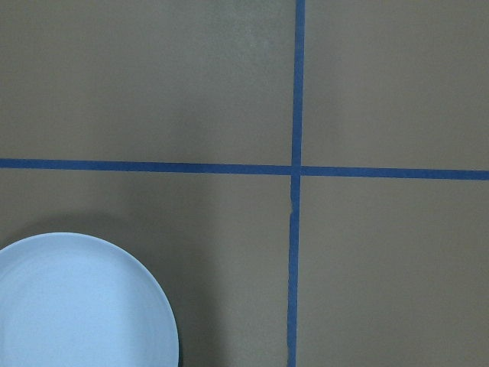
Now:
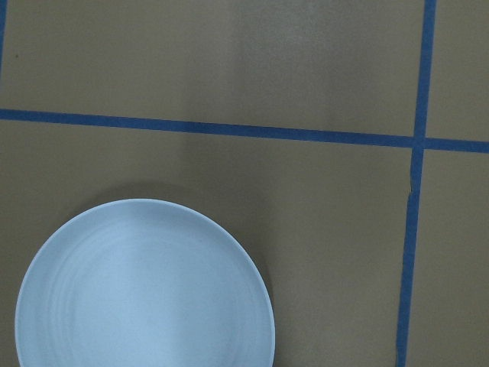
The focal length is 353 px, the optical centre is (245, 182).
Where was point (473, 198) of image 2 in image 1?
[342, 214]
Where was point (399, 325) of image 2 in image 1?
[289, 324]
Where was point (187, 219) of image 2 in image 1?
[101, 246]
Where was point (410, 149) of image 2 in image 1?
[289, 176]
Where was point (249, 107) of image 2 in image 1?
[153, 146]
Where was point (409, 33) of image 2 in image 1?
[283, 80]
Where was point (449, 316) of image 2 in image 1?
[329, 313]
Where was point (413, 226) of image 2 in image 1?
[295, 240]
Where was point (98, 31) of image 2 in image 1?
[18, 85]
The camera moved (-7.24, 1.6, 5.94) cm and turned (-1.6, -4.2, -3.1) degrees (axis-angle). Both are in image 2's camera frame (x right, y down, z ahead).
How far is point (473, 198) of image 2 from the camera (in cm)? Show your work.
Match in image 1: (342, 214)
Lens distortion: small
Corrected for the turn = (342, 214) rotated by (1.6, 4.2, 3.1) degrees = (369, 211)
Shift in x = 369 - 473 = -104 px
Pixels from centre = 369 - 245 = 124 px
Depth = (focal length * move right - pixels from centre * move ahead) / shift = (353 * (-7.24) - 124 * 5.94) / (-104) = (-2555.72 - 736.56) / (-104) = -3292.28 / (-104) = 31.7 cm
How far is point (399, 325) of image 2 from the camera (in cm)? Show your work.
Match in image 1: (289, 324)
Lens distortion: small
Corrected for the turn = (289, 324) rotated by (1.6, 4.2, 3.1) degrees = (307, 317)
Shift in x = 307 - 399 = -92 px
Pixels from centre = 307 - 245 = 62 px
Depth = (focal length * move right - pixels from centre * move ahead) / shift = (353 * (-7.24) - 62 * 5.94) / (-92) = (-2555.72 - 368.28) / (-92) = -2924 / (-92) = 31.8 cm
